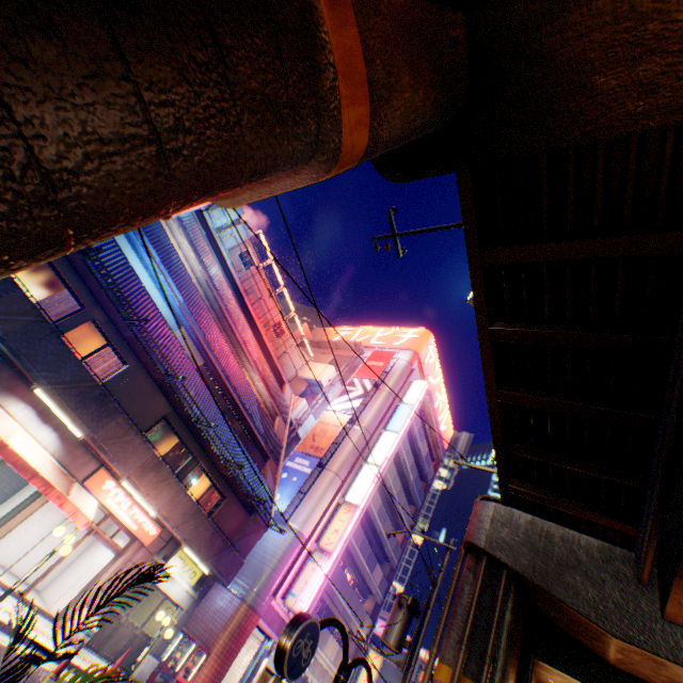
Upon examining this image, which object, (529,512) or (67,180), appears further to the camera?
(529,512)

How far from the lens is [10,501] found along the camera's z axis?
49.6 feet

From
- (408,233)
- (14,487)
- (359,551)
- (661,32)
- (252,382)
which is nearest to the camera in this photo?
(661,32)

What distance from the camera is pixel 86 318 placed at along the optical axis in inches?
484

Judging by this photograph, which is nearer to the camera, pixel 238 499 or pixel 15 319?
pixel 15 319

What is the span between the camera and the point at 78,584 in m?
13.7

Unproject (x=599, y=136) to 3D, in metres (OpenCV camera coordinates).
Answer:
(2.43, -1.93, 3.21)

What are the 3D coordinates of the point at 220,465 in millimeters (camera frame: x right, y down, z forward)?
(-5830, 5984, 16438)

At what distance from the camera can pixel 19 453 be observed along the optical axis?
10.2 metres

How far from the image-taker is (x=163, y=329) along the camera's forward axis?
46.0 ft

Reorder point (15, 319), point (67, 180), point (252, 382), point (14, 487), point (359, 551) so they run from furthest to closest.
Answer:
point (359, 551), point (252, 382), point (14, 487), point (15, 319), point (67, 180)

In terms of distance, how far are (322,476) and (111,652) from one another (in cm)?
1380

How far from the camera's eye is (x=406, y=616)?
12.4m

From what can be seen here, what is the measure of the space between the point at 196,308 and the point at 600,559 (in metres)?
17.5

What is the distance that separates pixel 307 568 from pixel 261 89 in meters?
24.7

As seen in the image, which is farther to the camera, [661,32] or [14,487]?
[14,487]

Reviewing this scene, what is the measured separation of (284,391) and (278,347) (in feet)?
12.1

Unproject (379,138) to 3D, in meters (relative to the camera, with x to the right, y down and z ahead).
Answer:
(0.27, -1.44, 2.43)

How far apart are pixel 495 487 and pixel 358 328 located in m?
57.4

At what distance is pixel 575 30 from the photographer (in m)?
2.96

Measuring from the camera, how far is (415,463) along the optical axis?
38.0 m

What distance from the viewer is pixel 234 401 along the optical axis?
19.2m

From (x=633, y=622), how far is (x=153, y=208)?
11.3 metres
